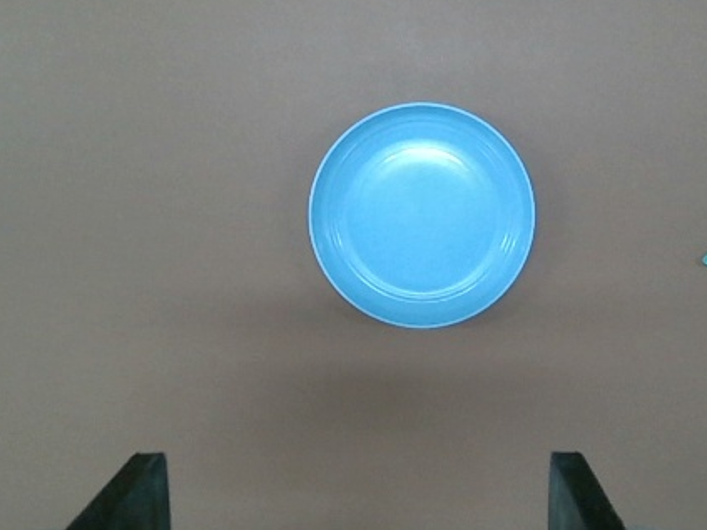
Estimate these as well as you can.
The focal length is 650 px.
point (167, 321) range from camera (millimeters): 624
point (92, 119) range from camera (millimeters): 600
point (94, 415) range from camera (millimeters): 647
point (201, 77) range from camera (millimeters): 584
